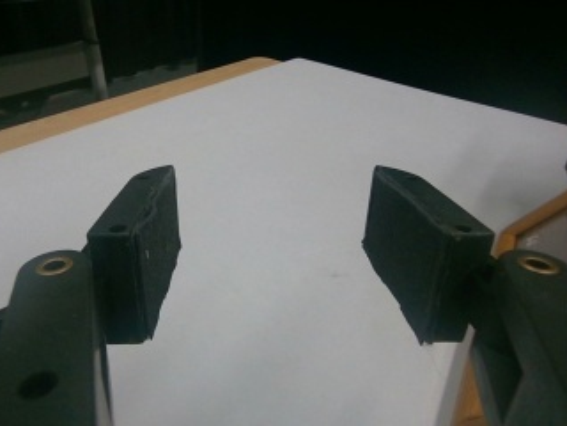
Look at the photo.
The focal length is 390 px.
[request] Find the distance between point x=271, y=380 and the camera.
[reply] 18.5 cm
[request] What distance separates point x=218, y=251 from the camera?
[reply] 25.5 cm
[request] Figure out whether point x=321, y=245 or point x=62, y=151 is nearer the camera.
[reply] point x=321, y=245
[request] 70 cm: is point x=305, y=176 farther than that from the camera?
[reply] nope
